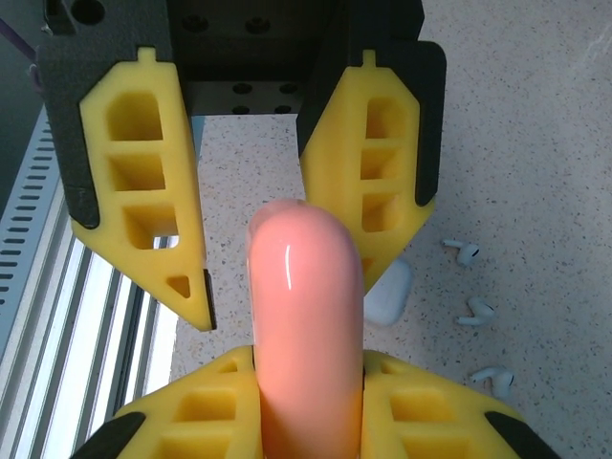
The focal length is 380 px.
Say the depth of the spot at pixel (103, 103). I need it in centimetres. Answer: Maybe 7.5 centimetres.
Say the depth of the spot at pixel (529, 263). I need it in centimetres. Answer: Maybe 34.9 centimetres.
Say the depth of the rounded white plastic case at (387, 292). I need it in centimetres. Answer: Maybe 31.0 centimetres.
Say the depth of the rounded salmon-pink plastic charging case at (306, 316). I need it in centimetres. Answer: Maybe 6.3 centimetres.
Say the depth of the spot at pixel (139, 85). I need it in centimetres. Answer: Maybe 7.6 centimetres.
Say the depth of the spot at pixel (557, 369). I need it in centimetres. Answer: Maybe 31.2 centimetres.
